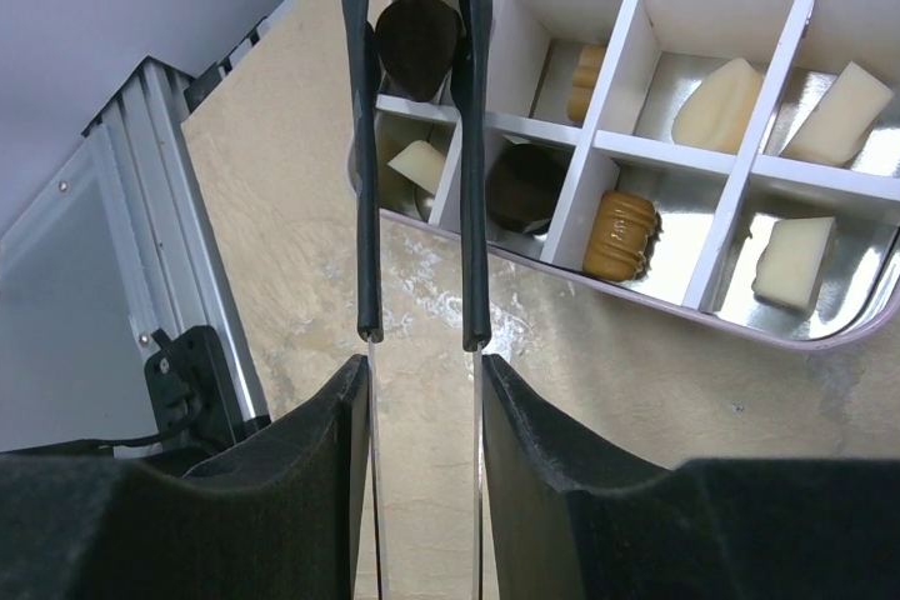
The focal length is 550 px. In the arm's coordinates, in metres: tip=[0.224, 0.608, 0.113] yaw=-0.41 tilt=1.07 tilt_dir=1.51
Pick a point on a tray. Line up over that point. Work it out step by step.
Tray: pixel (604, 150)
Spot straight below the gripper: (547, 358)
Gap right in the picture ~ 0.039 m
Gap up in the picture ~ 0.067 m
Picture right, in the arm's axes = (cos(yaw), sin(yaw)) = (cos(-0.41), sin(-0.41)) = (0.917, -0.399)
Picture up, in the arm's axes = (-sin(yaw), cos(yaw)) = (0.399, 0.917)
Move = gap right * picture right + gap up * picture up = 0.039 * (0.917, -0.399) + 0.067 * (0.399, 0.917) = (0.062, 0.046) m
Target = tip + move = (0.224, 0.608) + (0.062, 0.046) = (0.286, 0.654) m
Length of the move = sqrt(0.062**2 + 0.046**2) = 0.077 m
Already lined up (within 0.02 m)? 0.077 >= 0.02, so no
